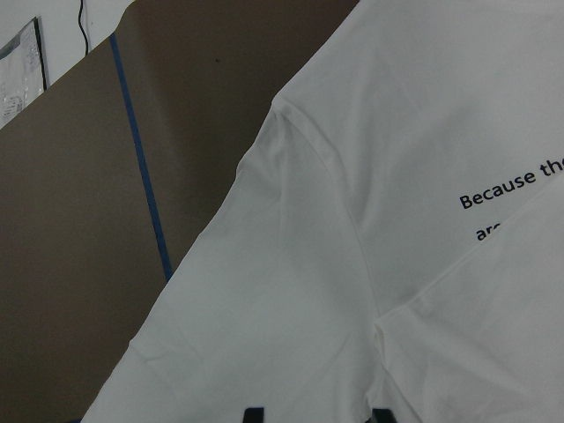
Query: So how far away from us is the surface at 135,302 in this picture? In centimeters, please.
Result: 41.3 cm or so.
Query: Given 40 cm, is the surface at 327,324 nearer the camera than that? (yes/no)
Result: Yes
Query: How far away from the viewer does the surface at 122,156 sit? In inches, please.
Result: Roughly 17.4 in.
